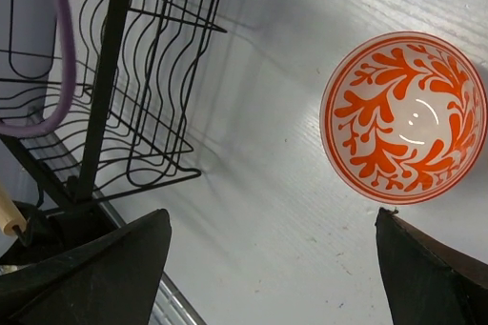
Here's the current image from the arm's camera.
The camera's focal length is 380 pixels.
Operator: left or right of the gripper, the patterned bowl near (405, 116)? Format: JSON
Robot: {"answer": "right"}
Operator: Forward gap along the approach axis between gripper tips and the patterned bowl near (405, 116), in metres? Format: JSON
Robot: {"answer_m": 0.139}
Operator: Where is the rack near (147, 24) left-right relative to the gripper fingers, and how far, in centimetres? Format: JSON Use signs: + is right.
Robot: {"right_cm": -17.4}
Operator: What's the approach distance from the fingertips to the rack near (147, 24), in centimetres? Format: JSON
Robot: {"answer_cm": 36.9}
